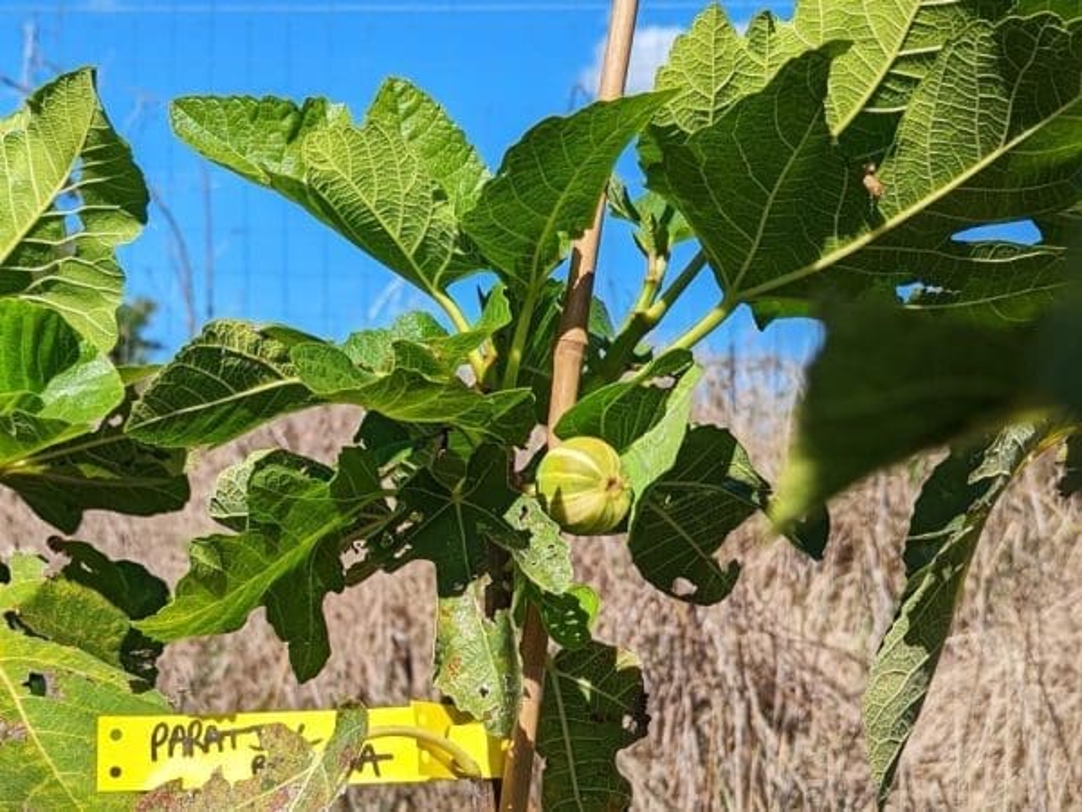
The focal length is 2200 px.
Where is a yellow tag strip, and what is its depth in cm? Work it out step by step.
Position in the image: (246, 756)
Endpoints: (98, 749), (502, 742)
Span in pixels = √((502 − 98)² + (749 − 742)²) = 404 px
Actual span ≈ 17.4 cm
Distance = focal length × actual span / span in pixels = 2200 × 17.4 / 404 = 94.8 cm
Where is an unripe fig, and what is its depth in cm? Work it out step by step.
Position in the image: (583, 486)
Endpoints: (561, 444), (606, 531)
Span in pixels = √((606 − 561)² + (531 − 444)²) = 98 px
Actual span ≈ 3.6 cm
Distance = focal length × actual span / span in pixels = 2200 × 3.6 / 98 = 80.8 cm
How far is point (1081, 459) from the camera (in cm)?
88.2
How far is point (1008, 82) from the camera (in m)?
0.772
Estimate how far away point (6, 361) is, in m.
0.950
